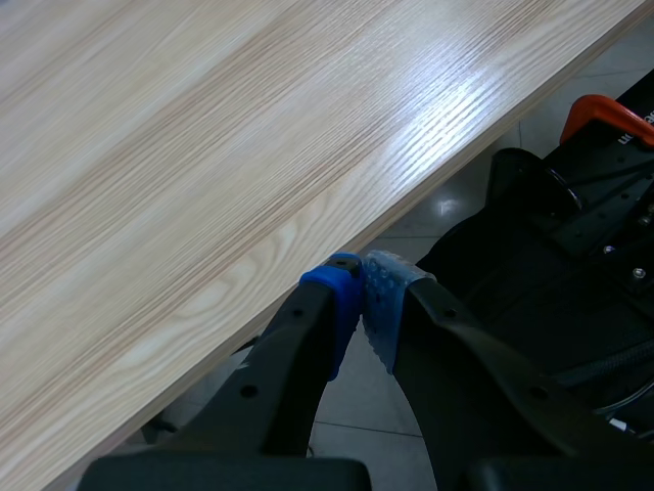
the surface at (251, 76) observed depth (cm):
30
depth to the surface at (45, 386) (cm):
24
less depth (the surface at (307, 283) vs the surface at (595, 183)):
surface at (307, 283)
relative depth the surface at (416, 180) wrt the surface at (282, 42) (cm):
-8
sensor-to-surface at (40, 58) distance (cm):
42
